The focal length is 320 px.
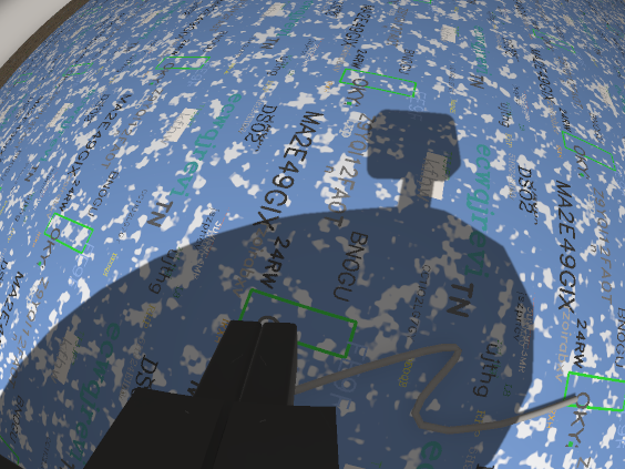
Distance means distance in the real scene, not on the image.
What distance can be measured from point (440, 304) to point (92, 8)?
0.713 meters

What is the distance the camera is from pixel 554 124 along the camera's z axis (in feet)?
0.653

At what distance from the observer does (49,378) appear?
0.146m

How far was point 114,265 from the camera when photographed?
17.6 centimetres

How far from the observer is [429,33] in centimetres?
25.3

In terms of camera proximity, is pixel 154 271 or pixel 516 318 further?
pixel 154 271

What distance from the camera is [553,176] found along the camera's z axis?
17.9 cm

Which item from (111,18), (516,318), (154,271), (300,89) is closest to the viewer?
(516,318)

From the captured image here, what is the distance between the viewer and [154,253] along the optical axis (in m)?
0.177

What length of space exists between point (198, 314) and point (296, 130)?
130mm

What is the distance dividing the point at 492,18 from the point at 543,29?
75 mm

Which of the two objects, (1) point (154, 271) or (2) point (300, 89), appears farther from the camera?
(2) point (300, 89)

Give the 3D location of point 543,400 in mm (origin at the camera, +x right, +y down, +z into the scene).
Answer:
(121, 86, 124)

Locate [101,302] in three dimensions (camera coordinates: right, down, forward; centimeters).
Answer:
(-12.9, 4.0, 16.6)

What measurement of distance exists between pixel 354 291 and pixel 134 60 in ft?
1.058

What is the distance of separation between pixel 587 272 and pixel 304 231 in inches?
7.03

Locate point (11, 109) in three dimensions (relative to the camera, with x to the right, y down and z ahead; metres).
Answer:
(-0.423, -0.179, 0.293)

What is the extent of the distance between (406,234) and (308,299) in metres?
0.063

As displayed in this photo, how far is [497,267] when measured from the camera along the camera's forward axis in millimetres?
157

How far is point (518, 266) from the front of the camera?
15.6 centimetres

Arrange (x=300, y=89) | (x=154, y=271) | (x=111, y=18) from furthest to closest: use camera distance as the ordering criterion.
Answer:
(x=111, y=18) → (x=300, y=89) → (x=154, y=271)

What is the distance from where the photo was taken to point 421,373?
0.139 metres
